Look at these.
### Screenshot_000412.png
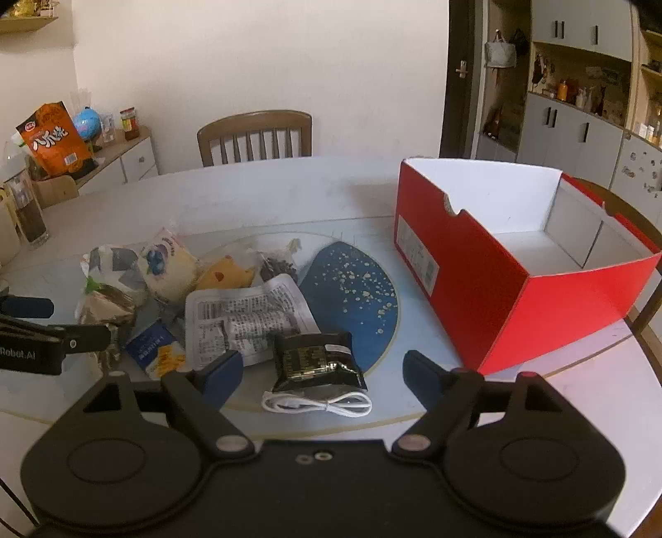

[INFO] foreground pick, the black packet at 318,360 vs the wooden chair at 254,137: The black packet
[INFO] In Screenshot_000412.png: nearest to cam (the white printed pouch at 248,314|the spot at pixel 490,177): The white printed pouch at 248,314
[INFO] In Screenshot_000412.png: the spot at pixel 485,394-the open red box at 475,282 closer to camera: The spot at pixel 485,394
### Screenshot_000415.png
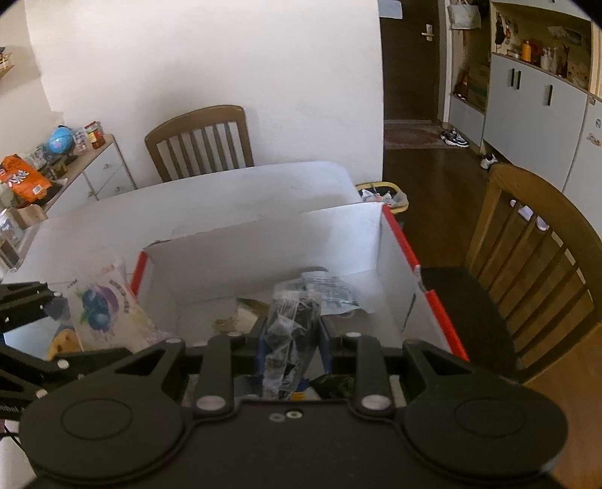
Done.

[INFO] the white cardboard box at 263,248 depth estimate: 0.313 m
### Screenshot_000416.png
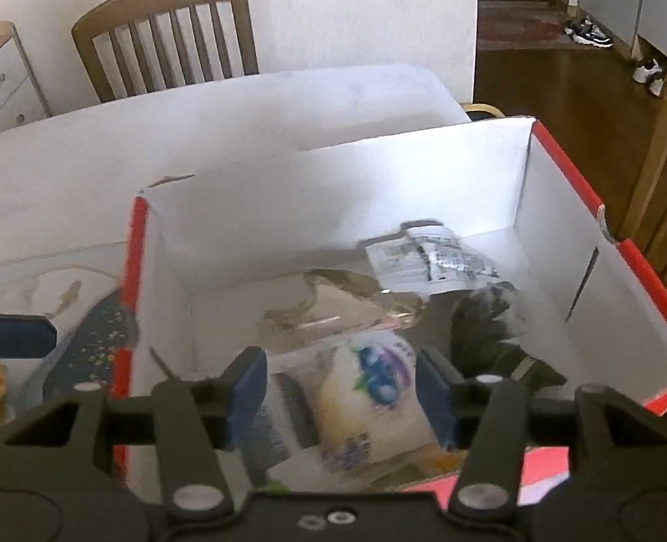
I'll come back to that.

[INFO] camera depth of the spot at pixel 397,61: 1.261 m
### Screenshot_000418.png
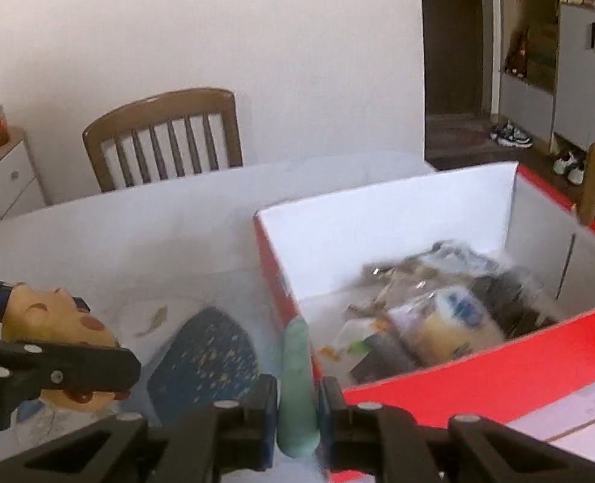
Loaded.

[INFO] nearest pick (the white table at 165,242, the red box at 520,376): The red box
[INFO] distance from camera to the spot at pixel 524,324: 0.341 m
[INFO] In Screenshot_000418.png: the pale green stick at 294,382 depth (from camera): 0.133 m
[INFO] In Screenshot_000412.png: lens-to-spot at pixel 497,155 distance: 2.352 m
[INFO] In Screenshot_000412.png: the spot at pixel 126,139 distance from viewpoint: 0.986 m
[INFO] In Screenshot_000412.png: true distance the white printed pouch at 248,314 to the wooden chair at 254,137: 1.115 m
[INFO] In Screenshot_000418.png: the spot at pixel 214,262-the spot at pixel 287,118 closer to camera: The spot at pixel 214,262
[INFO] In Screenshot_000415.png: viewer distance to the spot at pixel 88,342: 0.137 m
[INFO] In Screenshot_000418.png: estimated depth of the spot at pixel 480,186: 0.431 m
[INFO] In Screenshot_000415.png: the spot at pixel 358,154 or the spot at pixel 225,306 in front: The spot at pixel 225,306
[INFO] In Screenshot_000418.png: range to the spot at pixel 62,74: 1.163 m
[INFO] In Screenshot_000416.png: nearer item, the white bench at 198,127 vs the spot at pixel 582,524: The spot at pixel 582,524
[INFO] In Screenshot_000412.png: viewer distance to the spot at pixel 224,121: 1.010 m
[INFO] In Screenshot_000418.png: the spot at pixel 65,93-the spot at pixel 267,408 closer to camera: The spot at pixel 267,408
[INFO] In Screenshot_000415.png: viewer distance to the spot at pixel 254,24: 0.808 m
